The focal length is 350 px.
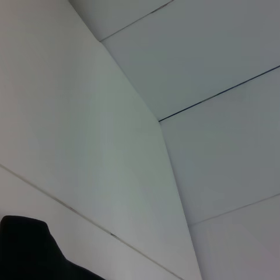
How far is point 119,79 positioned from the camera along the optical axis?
3.122 ft

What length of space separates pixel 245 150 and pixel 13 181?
77.6cm

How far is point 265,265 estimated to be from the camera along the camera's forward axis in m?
0.86

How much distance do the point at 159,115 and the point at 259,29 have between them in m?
0.39

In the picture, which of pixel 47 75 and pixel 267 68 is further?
pixel 267 68

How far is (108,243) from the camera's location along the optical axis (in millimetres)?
518

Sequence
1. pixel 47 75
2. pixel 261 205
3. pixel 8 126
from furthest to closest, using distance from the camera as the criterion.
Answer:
pixel 261 205 > pixel 47 75 > pixel 8 126

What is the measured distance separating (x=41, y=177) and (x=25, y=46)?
0.712 feet

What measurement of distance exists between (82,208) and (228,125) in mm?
703

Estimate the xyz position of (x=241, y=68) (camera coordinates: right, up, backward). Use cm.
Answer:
(30.0, 21.3, -107.9)

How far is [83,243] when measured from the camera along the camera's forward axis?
17.81 inches

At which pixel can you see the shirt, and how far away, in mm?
(31, 251), 302 mm

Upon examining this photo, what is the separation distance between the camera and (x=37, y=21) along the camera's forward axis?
60.4cm

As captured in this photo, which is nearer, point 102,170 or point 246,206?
point 102,170

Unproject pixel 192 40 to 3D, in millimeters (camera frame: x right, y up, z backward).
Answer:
(143, 268, -976)

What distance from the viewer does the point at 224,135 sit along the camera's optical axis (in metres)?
1.07

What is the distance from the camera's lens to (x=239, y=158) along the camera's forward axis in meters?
1.02

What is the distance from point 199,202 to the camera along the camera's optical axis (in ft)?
3.32
